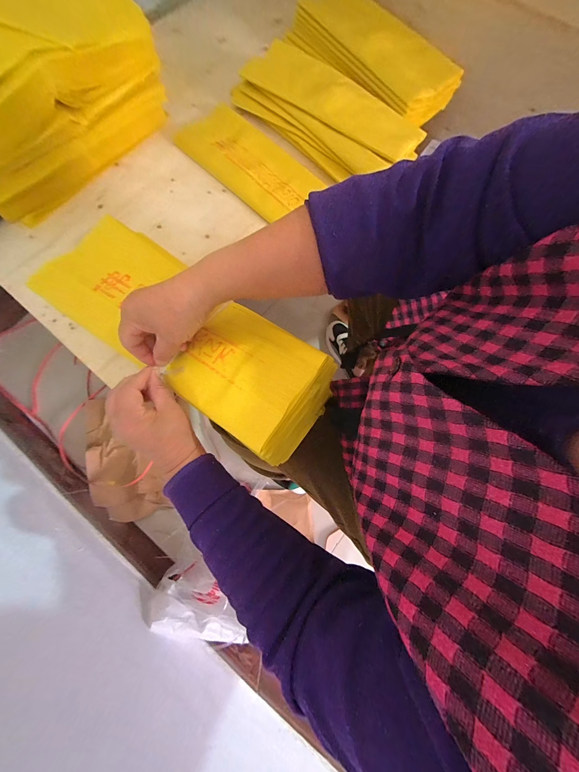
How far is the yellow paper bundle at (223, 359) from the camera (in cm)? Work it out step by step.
Edges: (72, 249), (313, 423)
Physical span ≈ 35.2 cm
Span in pixels = √((313 − 72)² + (423 − 249)²) = 297 px
Focal length ≈ 270 px
Distance = focal length × physical span ÷ span in pixels = 270 × 35.2 ÷ 297 = 32.0 cm
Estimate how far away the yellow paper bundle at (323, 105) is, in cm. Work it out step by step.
Edges: (262, 53), (412, 158)
Physical span ≈ 35.2 cm
Span in pixels = √((412 − 262)² + (158 − 53)²) = 183 px
Distance = focal length × physical span ÷ span in pixels = 270 × 35.2 ÷ 183 = 51.9 cm
